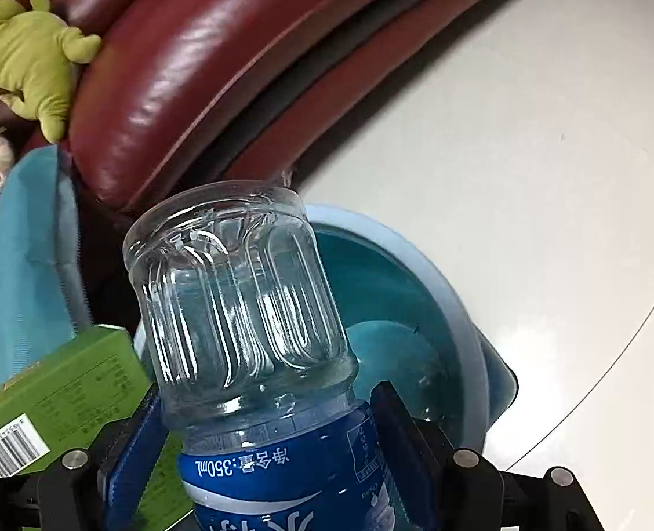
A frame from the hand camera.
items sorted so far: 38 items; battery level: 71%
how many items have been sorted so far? 38 items
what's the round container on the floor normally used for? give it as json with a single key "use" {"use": "holding trash"}
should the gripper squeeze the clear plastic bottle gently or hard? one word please gently
Find the depth of the round teal bin near (463, 343). Measure in m. Number only. 0.146
How far off is the dark red sofa near (220, 42) from whoever took this picture, in m? Number only. 0.383
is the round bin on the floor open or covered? it's open, with no lid over the top.
